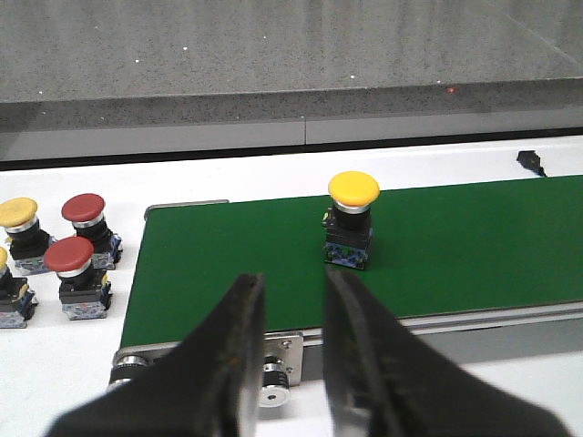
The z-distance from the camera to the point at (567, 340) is 38.1 cm.
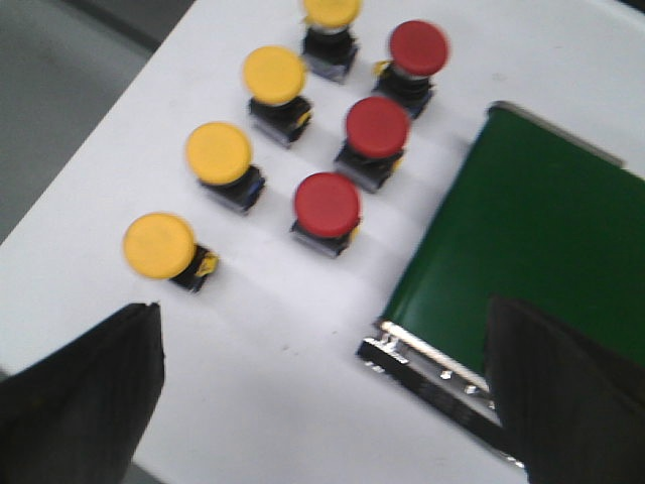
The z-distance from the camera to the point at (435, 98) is 37.4 cm.
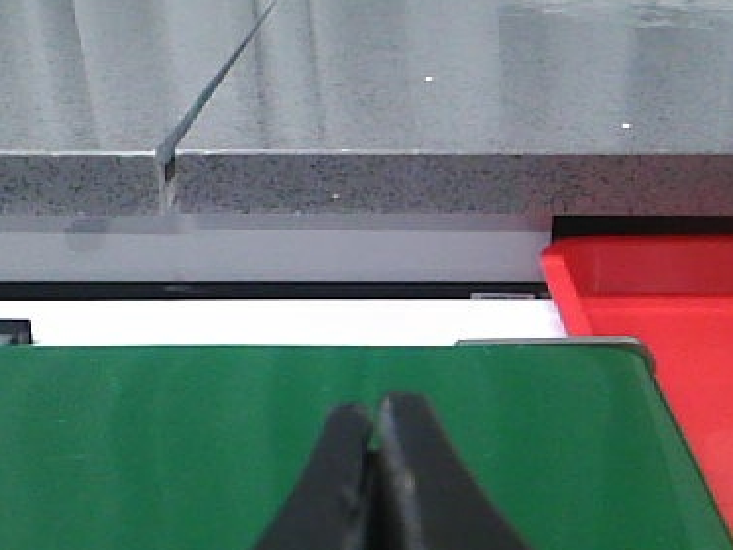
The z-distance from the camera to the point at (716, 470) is 43.2 cm.
